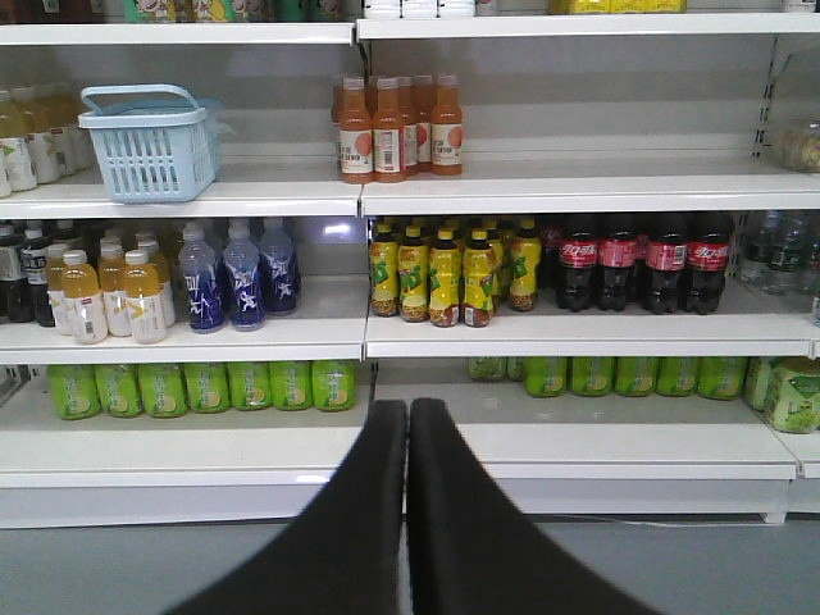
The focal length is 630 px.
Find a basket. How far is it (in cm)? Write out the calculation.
Location: (155, 146)
Edges: (94, 145), (217, 142)
Size in the image = √((217 − 94)² + (145 − 142)²) = 123 px
Real size ≈ 23.1 cm
Depth = focal length × real size / size in the image = 630 × 23.1 / 123 = 118.3 cm
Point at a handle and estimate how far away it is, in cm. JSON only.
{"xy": [149, 89], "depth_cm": 104.7}
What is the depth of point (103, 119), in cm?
104.6
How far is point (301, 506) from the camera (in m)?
1.369
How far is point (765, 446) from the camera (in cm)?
135.2
